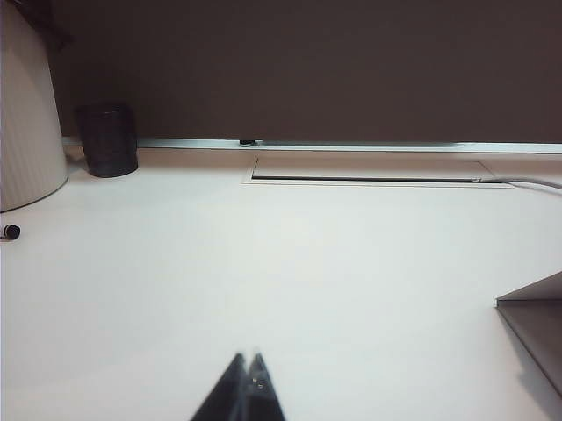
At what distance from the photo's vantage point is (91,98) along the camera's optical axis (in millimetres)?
668

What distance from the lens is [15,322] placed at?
32.8 centimetres

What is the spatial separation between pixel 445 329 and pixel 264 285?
15.9 cm

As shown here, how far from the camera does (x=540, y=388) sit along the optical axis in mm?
272

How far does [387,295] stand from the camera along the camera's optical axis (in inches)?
14.18

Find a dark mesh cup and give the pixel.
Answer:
(106, 139)

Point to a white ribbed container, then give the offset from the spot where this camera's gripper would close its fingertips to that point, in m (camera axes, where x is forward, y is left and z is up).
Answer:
(26,113), offset (0.389, 0.307, 0.157)

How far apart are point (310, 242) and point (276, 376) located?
180mm

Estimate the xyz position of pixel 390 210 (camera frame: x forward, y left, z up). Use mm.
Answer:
(505, -129, 1)

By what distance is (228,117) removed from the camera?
674 millimetres

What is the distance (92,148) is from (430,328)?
50.5cm

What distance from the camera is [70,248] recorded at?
426 mm

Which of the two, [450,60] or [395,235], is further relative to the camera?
[450,60]

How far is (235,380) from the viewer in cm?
8.4

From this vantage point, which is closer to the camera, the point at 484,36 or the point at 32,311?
the point at 32,311

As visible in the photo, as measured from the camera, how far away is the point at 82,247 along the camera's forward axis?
1.403 feet

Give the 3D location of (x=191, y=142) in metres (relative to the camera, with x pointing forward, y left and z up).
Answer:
(0.705, 0.171, 0.122)

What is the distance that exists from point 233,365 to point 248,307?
0.208ft

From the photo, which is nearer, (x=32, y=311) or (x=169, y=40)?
(x=32, y=311)
